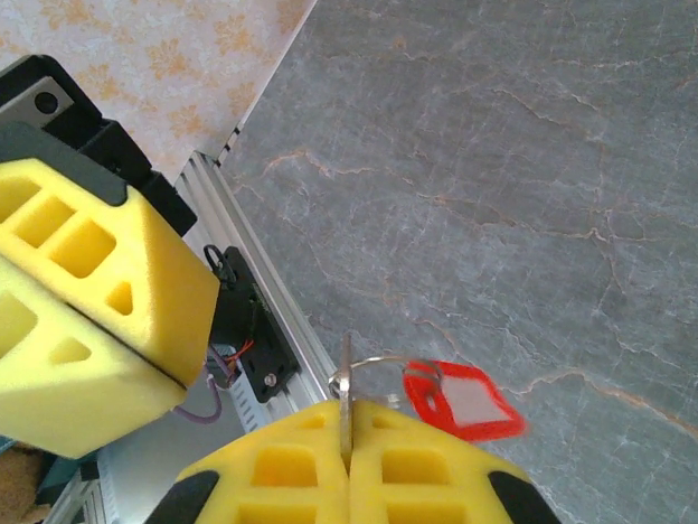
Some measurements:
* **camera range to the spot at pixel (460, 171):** 36.7cm.
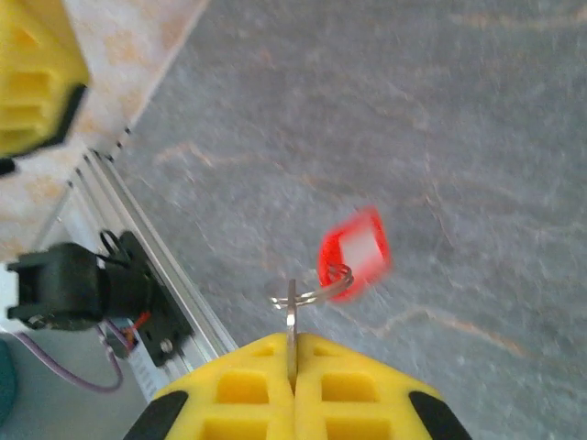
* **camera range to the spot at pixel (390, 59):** 34.9cm.
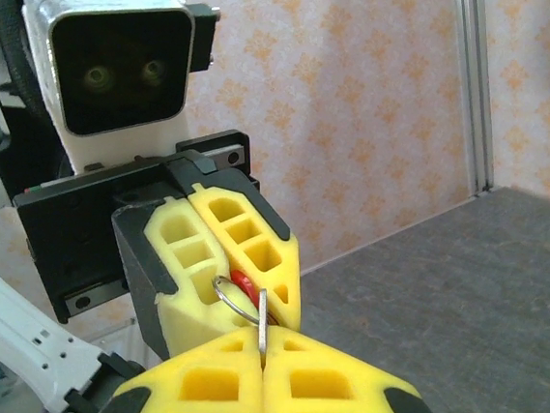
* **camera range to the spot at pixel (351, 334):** 55.1cm.
